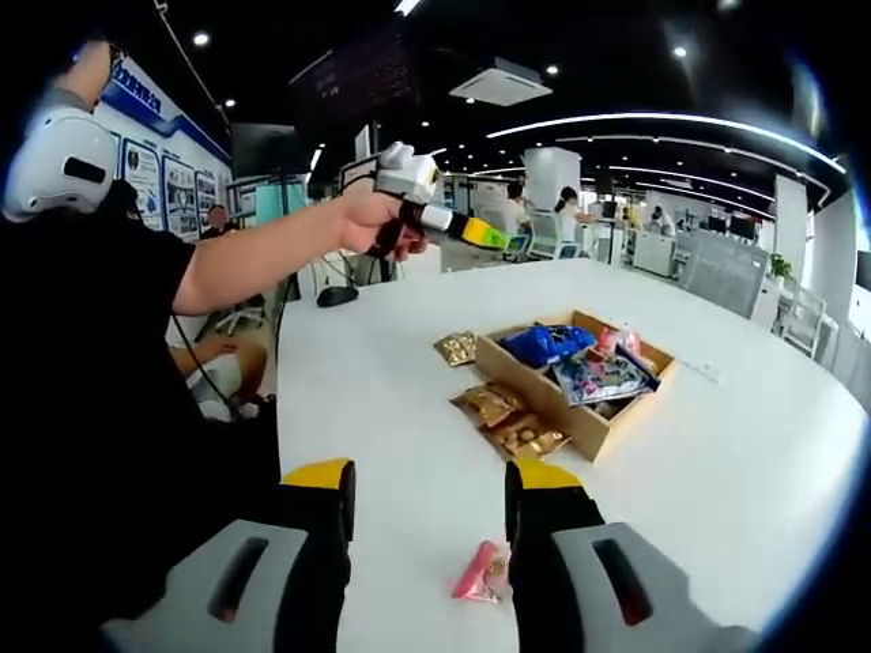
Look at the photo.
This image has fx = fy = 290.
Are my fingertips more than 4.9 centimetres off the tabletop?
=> yes
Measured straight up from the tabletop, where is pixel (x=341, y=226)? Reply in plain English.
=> It's 18.6 centimetres up.
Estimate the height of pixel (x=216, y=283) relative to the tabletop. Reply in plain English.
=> Its height is 14.5 centimetres.
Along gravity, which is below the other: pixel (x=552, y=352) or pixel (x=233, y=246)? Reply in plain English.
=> It's pixel (x=552, y=352).
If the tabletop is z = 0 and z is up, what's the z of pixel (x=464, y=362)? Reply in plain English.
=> Its height is 0.0 centimetres.
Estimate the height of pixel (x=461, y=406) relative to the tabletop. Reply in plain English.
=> Its height is 0.0 centimetres.
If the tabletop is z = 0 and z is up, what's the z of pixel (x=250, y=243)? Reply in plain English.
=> It's 18.5 centimetres up.
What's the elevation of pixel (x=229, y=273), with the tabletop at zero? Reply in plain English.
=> Its height is 15.4 centimetres.
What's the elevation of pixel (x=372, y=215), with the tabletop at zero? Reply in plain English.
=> Its height is 19.5 centimetres.
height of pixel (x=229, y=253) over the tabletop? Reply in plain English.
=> It's 17.9 centimetres up.
